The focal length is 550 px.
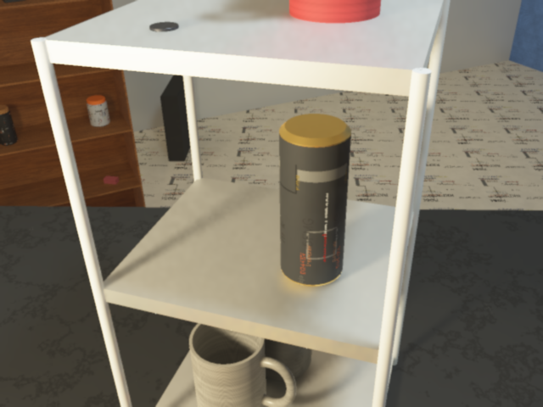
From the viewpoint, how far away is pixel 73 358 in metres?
0.680

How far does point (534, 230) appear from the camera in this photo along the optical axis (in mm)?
897

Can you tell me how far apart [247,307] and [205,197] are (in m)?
0.178

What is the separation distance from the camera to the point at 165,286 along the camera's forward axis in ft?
1.497

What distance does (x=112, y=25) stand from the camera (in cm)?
37.9

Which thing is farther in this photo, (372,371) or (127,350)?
(127,350)

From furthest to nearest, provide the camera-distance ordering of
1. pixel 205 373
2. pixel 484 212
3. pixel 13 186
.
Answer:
pixel 13 186 > pixel 484 212 > pixel 205 373

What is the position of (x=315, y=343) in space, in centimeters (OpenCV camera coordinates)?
(3.3, 10.5, 40.9)

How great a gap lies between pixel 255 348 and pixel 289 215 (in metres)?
0.223

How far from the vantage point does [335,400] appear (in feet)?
1.974

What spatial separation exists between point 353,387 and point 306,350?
68 millimetres

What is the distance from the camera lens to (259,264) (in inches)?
18.87

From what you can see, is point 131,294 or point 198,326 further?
point 198,326

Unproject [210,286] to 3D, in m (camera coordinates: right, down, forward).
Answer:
(-0.050, 0.069, 0.455)

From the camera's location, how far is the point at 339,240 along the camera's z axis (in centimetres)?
43.5

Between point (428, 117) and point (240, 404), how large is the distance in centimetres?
33.2

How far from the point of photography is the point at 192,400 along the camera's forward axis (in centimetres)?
60.5
